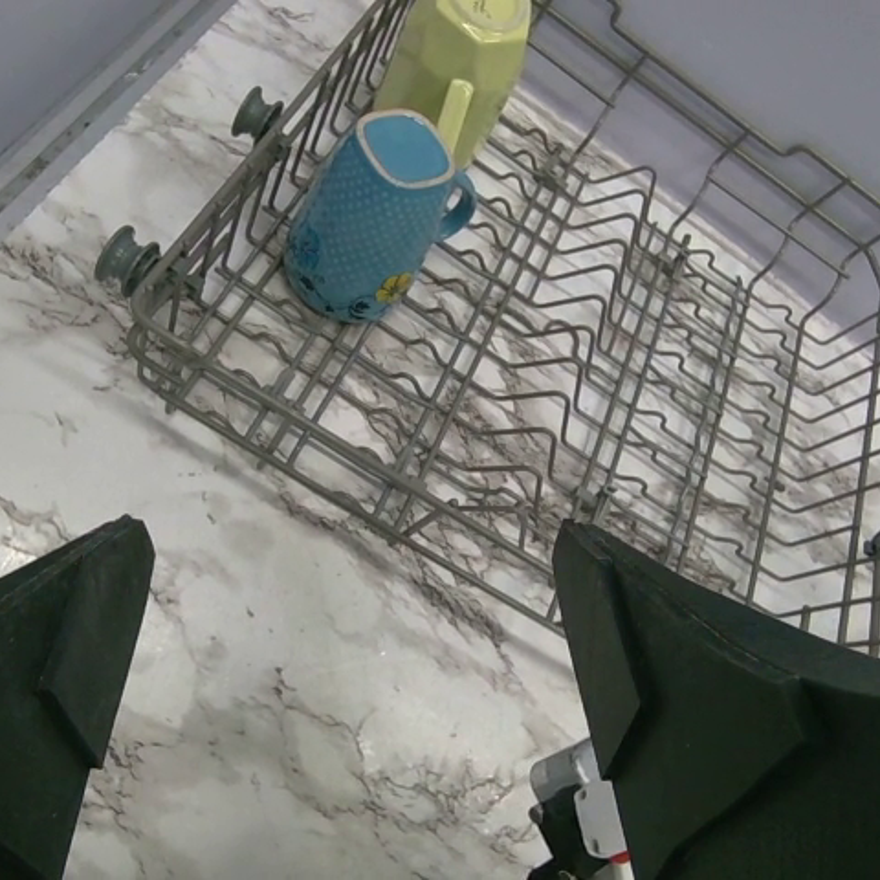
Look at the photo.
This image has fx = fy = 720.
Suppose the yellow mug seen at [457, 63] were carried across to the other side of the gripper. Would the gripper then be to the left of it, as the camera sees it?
no

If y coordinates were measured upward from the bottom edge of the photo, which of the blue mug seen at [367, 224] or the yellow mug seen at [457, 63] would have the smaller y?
the blue mug

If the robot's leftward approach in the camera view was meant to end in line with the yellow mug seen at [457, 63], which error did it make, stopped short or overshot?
overshot

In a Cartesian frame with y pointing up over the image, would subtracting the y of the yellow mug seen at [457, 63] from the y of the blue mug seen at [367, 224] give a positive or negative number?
negative

